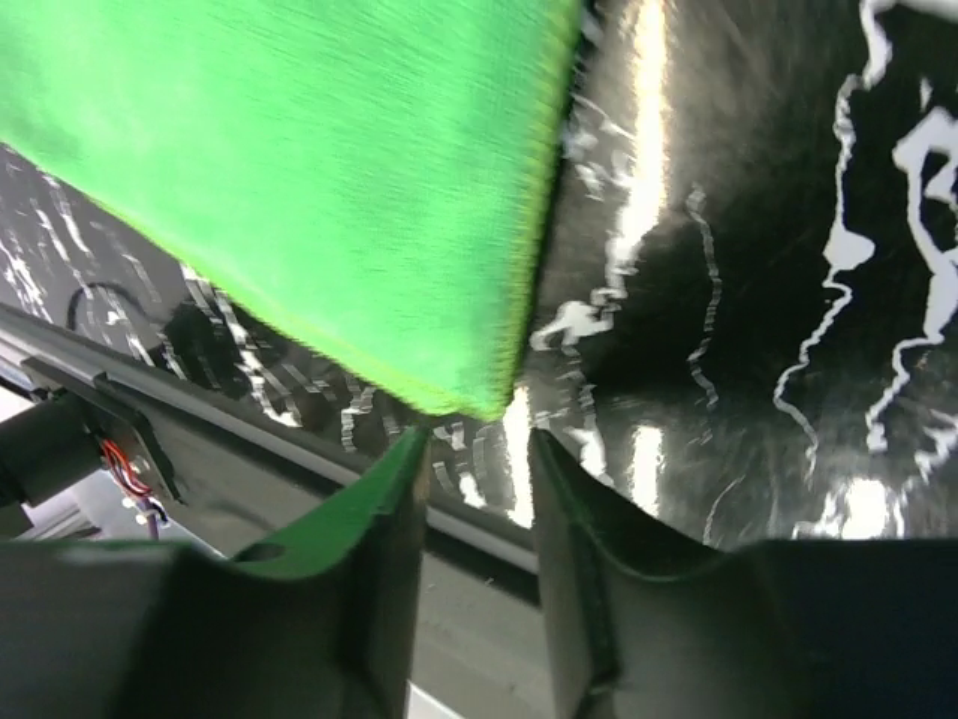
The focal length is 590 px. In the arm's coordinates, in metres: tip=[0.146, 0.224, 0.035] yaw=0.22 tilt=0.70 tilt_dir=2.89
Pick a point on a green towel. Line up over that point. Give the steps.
Green towel: at (345, 158)
Spot straight below the gripper: (522, 403)
Gap right in the picture ≈ -0.048 m
Gap up in the picture ≈ 0.062 m
Picture right, in the arm's axes = (cos(yaw), sin(yaw)) = (cos(0.22), sin(0.22)) = (0.976, 0.218)
Picture up, in the arm's axes = (-sin(yaw), cos(yaw)) = (-0.218, 0.976)
Move = gap right * picture right + gap up * picture up = -0.048 * (0.976, 0.218) + 0.062 * (-0.218, 0.976) = (-0.060, 0.050) m
New position = tip + move = (0.146, 0.224) + (-0.060, 0.050) = (0.086, 0.274) m
Length of the move = sqrt((-0.060)^2 + 0.050^2) = 0.078 m
Already lined up (within 0.02 m)? 0.078 >= 0.02, so no
